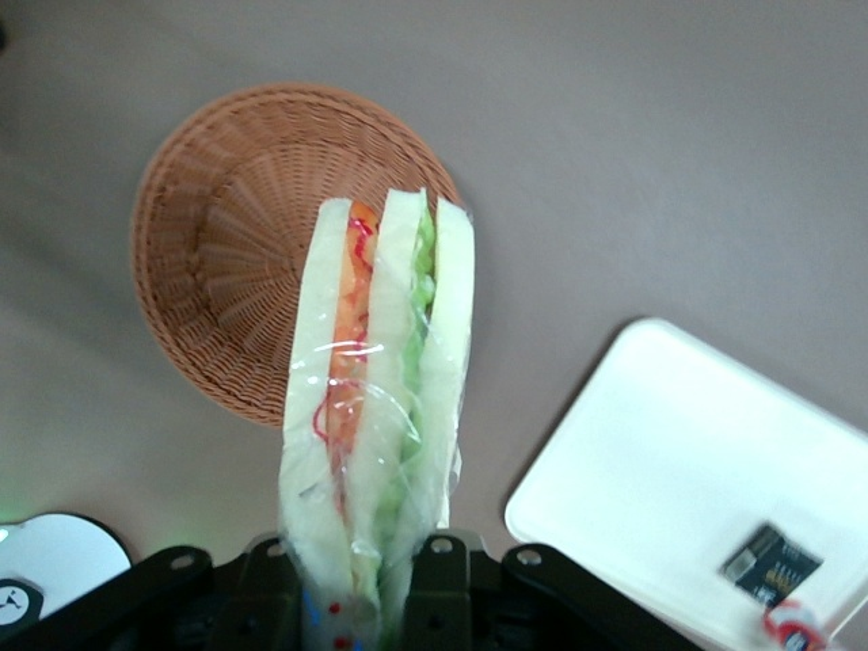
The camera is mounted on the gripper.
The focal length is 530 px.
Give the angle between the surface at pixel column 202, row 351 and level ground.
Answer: Roughly 61°.
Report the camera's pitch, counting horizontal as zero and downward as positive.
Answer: Roughly 76°.
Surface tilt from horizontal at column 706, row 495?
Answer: Roughly 0°.
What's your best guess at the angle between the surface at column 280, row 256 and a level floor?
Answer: Roughly 3°.
